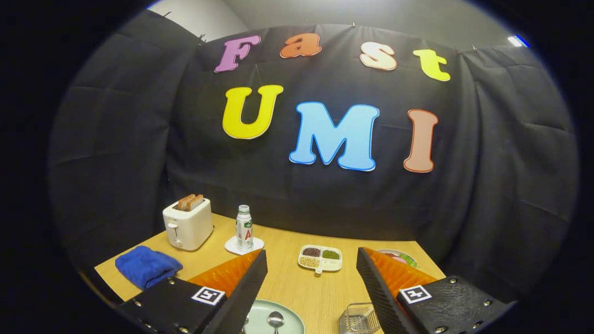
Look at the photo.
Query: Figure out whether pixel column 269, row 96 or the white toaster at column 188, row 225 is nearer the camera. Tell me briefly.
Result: Pretty sure it's the white toaster at column 188, row 225.
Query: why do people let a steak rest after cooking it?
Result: resting helps the meat hold on to its juices when you cut it.
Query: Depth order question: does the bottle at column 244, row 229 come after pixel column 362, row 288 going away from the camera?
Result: Yes
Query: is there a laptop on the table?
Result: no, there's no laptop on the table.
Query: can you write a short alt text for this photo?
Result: a gripper reaches over a wooden table of kitchen items in front of a black curtain with colorful letters on it.
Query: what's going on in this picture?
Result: a fisheye view shows two gripper fingers with square markers over a table holding a toaster, a bottle, a blue cloth and some dishes, with big letters on the dark curtain behind.
